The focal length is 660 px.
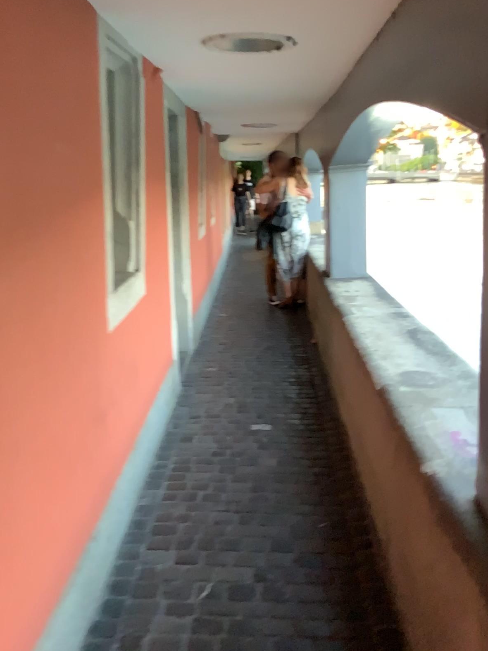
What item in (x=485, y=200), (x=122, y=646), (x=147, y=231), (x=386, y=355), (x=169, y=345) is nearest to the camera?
(x=485, y=200)

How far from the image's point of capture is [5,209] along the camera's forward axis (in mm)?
1466

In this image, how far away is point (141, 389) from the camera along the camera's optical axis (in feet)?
10.8

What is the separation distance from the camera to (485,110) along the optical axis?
1.41 meters

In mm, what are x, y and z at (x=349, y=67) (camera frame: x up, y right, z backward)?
(1281, 522, -3224)

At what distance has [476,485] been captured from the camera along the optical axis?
1.59 meters

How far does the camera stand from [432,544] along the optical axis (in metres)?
1.69

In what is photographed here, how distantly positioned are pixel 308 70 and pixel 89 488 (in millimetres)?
2359

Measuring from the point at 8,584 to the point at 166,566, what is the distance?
97 centimetres

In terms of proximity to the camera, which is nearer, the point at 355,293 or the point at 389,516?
the point at 389,516

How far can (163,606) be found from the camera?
2.17 metres

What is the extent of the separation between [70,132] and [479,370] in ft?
4.40

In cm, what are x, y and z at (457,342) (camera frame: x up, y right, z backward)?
(-7, 82, -255)

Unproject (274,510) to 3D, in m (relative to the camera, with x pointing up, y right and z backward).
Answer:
(-0.77, 0.13, -2.79)

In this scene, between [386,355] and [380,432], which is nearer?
[380,432]

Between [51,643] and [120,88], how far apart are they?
6.79ft

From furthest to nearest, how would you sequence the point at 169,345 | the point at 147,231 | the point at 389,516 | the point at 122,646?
the point at 169,345 → the point at 147,231 → the point at 389,516 → the point at 122,646

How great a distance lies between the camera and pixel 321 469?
124 inches

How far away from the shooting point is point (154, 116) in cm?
347

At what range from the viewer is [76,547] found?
78.8 inches

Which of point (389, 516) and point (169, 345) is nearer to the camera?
point (389, 516)

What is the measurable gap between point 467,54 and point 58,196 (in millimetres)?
1141

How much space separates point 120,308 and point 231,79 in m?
1.69
